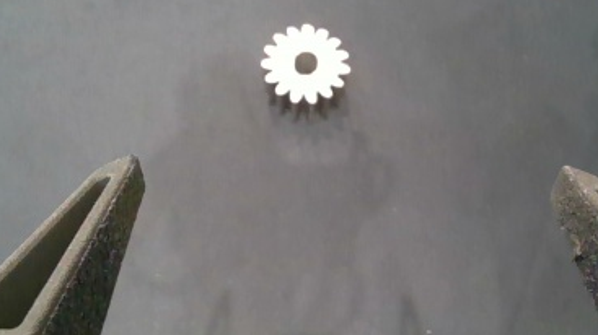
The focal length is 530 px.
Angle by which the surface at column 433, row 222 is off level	0 degrees
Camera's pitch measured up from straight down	16 degrees
